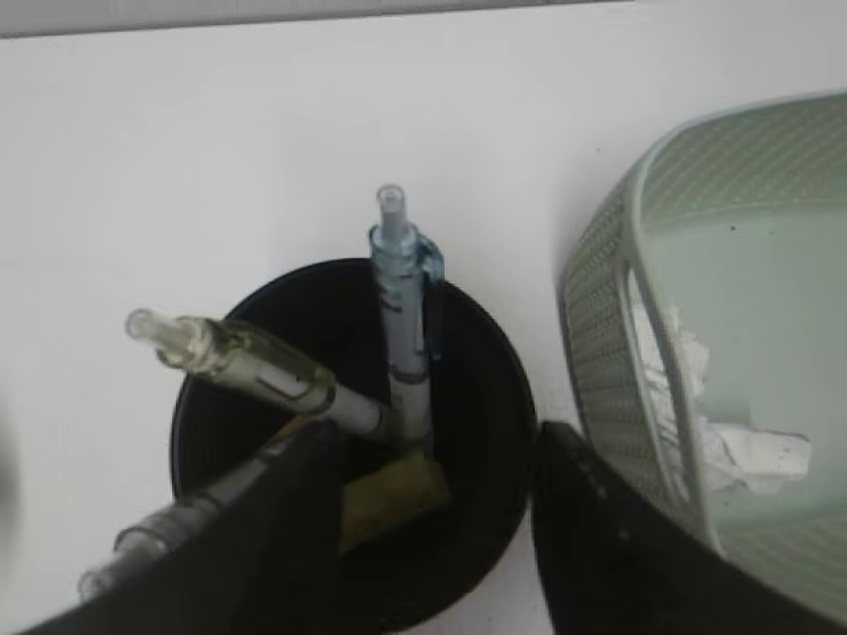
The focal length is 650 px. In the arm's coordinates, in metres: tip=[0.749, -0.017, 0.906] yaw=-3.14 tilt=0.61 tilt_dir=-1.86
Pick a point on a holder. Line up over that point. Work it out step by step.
Holder: at (519, 384)
Where the gripper would land: (385, 466)
Gap right in the image ≈ 0.027 m
Gap up in the image ≈ 0.021 m
Image right, in the arm's axes = (cos(yaw), sin(yaw)) = (cos(-3.14), sin(-3.14)) = (-1.000, -0.002)
Image up, in the arm's axes = (-sin(yaw), cos(yaw)) = (0.002, -1.000)
Move = gap right * image right + gap up * image up = 0.027 * (-1.000, -0.002) + 0.021 * (0.002, -1.000) = (-0.027, -0.021) m
Target = tip + move = (0.749, -0.017) + (-0.027, -0.021) = (0.722, -0.038) m
Distance to move = sqrt((-0.027)^2 + (-0.021)^2) = 0.034 m
Lined up already (within 0.02 m)? 0.034 >= 0.02, so no
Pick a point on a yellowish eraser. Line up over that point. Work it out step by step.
Yellowish eraser: at (391, 491)
Where the gripper would land: (385, 466)
Gap right in the image ≈ 0.001 m
Gap up in the image ≈ -0.007 m
Image right, in the arm's axes = (cos(yaw), sin(yaw)) = (cos(-3.14), sin(-3.14)) = (-1.000, -0.002)
Image up, in the arm's axes = (-sin(yaw), cos(yaw)) = (0.002, -1.000)
Move = gap right * image right + gap up * image up = 0.001 * (-1.000, -0.002) + (-0.007) * (0.002, -1.000) = (-0.001, 0.007) m
Target = tip + move = (0.749, -0.017) + (-0.001, 0.007) = (0.748, -0.010) m
Distance to move = sqrt((-0.001)^2 + 0.007^2) = 0.007 m
Lined up already (within 0.02 m)? 0.007 < 0.02, so yes
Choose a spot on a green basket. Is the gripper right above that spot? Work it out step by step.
Green basket: at (609, 332)
Where the gripper would land: (385, 466)
Gap right in the image ≈ 0.070 m
Gap up in the image ≈ 0.041 m
Image right, in the arm's axes = (cos(yaw), sin(yaw)) = (cos(-3.14), sin(-3.14)) = (-1.000, -0.002)
Image up, in the arm's axes = (-sin(yaw), cos(yaw)) = (0.002, -1.000)
Move = gap right * image right + gap up * image up = 0.070 * (-1.000, -0.002) + 0.041 * (0.002, -1.000) = (-0.070, -0.041) m
Target = tip + move = (0.749, -0.017) + (-0.070, -0.041) = (0.679, -0.058) m
Distance to move = sqrt((-0.070)^2 + (-0.041)^2) = 0.081 m
Lined up (within 0.02 m)? 0.081 >= 0.02, so no
